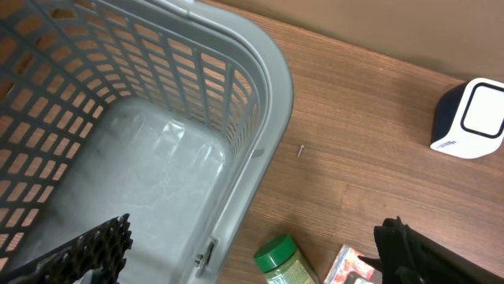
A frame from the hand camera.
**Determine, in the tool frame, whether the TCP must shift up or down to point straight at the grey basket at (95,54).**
You'd move up.

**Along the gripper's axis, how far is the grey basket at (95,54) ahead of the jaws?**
It's 10.8 in.

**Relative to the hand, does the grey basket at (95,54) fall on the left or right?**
Left, I think.

